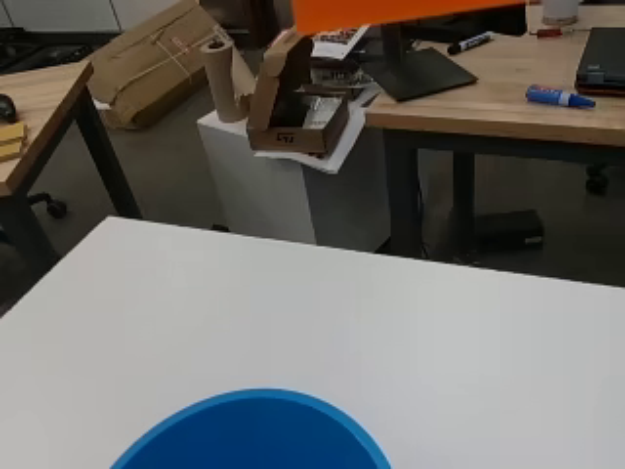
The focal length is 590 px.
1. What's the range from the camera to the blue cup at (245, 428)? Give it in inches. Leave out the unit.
14.1
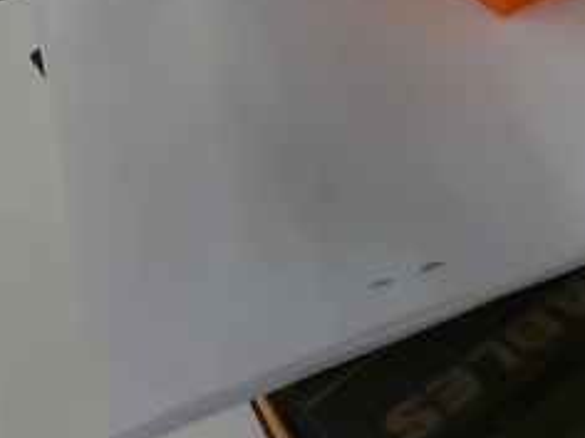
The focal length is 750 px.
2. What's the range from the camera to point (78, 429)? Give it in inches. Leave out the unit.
10.9
